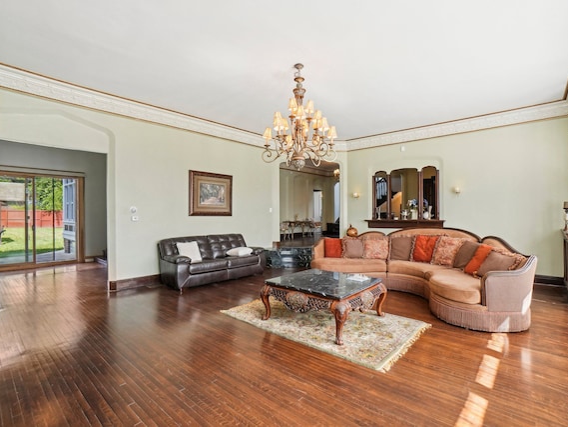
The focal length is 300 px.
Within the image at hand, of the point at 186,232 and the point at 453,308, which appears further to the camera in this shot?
the point at 186,232

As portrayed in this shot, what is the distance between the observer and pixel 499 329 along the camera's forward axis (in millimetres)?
3414

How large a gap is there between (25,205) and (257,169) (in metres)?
5.85

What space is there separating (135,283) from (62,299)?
1117mm

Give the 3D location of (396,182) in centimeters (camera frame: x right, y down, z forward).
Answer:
(281, -77, 751)

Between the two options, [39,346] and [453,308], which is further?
[453,308]

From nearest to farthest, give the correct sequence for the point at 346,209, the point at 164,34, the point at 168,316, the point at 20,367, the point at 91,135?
the point at 20,367
the point at 164,34
the point at 168,316
the point at 91,135
the point at 346,209

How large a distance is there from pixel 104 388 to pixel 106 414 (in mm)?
354

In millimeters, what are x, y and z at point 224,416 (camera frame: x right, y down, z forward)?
(-398, 1340, 1973)

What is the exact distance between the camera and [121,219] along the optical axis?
17.4 ft

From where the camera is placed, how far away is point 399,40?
3.46 meters

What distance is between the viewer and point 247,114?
599 centimetres

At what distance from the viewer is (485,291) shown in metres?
3.48

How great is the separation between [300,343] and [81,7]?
3.96 metres

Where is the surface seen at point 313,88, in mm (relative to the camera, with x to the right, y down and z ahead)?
(468, -1965, 4719)

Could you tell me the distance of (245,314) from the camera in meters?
3.94

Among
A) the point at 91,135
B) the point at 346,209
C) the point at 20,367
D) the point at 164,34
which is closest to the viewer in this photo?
the point at 20,367

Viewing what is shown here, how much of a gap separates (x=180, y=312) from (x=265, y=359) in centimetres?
181

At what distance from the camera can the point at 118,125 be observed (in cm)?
529

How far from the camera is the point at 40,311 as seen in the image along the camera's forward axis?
159 inches

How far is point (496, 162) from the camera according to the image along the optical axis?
19.8 ft

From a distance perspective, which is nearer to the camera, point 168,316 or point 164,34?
point 164,34

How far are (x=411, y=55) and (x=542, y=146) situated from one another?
3.68 m
